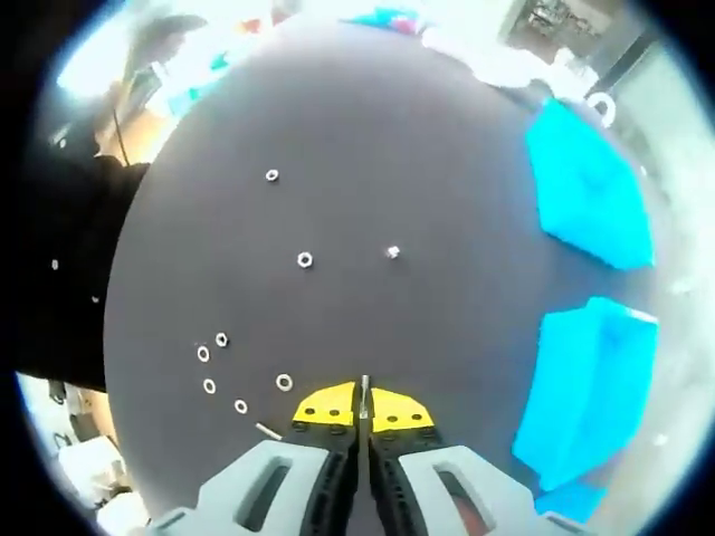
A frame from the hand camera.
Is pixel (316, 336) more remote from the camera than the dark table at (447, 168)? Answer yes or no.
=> No.
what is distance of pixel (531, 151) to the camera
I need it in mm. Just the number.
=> 157
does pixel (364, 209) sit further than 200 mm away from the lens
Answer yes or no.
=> No.
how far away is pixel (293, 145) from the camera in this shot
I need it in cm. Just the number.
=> 14.4
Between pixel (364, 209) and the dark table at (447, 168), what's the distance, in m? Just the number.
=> 0.069
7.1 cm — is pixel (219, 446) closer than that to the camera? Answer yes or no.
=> No.
